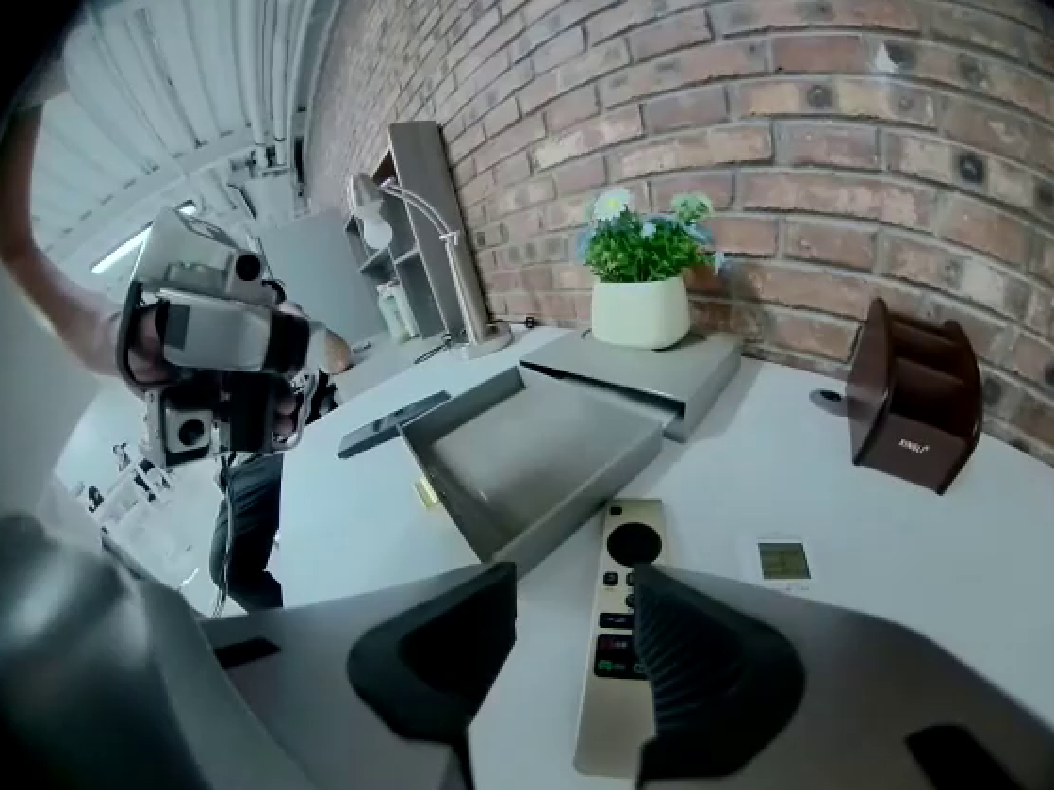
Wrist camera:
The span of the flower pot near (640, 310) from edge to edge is 7.4 centimeters.
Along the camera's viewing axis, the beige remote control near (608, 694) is 10.8 centimeters out.
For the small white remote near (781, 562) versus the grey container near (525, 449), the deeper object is the grey container.
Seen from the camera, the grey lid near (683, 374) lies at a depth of 27.4 centimeters.
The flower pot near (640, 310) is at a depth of 30.9 centimeters.
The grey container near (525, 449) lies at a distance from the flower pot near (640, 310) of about 20.4 centimeters.
